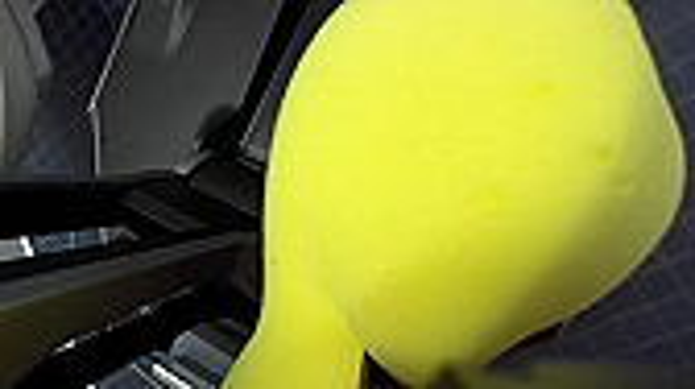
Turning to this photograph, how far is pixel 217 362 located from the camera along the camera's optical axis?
0.436m

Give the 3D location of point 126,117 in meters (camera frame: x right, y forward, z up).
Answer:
(-0.301, 0.512, 0.114)

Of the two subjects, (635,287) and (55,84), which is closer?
(635,287)

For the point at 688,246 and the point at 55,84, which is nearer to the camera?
the point at 688,246

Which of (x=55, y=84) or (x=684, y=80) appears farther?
(x=55, y=84)

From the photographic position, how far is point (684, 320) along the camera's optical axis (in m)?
0.576

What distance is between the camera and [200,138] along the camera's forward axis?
1.401 feet

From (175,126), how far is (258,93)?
121mm

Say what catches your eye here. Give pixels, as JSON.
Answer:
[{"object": "bright yellow sponge", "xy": [465, 188]}]

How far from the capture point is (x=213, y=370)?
435 millimetres

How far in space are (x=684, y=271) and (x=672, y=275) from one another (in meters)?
0.017

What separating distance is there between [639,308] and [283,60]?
2.257 feet

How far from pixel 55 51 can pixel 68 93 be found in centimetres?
11.5

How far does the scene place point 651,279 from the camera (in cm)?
58.1

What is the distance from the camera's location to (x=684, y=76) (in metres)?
0.560

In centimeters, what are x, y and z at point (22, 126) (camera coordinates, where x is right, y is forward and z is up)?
(-44.8, 50.9, 10.2)

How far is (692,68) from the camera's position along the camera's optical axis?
0.557 metres

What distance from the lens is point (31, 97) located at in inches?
20.57
